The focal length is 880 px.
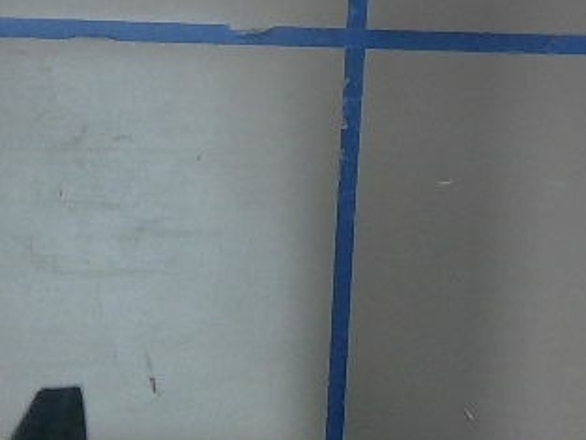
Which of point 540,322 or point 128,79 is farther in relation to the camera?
point 540,322

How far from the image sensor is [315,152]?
1.489 feet

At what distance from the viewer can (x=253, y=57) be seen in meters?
0.44

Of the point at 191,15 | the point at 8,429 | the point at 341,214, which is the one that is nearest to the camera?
the point at 191,15

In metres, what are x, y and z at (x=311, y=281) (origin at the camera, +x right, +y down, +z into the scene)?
(0.010, 0.033, 0.473)

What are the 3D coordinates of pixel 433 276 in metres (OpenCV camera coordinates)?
(0.075, 0.030, 0.473)

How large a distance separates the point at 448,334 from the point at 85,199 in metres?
0.21

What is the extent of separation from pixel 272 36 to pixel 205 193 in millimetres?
89

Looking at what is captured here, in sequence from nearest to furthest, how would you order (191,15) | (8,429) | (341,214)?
1. (191,15)
2. (341,214)
3. (8,429)

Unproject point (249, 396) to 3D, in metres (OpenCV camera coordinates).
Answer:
(-0.024, 0.098, 0.490)

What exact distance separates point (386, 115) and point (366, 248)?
7.2cm

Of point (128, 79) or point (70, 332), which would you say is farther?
point (70, 332)

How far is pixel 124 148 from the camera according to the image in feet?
1.48

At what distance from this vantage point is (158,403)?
19.32 inches

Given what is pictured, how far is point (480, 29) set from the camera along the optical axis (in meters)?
0.44

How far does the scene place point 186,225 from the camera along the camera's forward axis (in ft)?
1.52

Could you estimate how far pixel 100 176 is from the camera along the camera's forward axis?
45.6 cm

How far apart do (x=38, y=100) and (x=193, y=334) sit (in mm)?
149

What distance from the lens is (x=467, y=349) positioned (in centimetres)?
48.5

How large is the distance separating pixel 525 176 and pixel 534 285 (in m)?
0.06

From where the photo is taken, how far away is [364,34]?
43.8 centimetres

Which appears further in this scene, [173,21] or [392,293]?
[392,293]
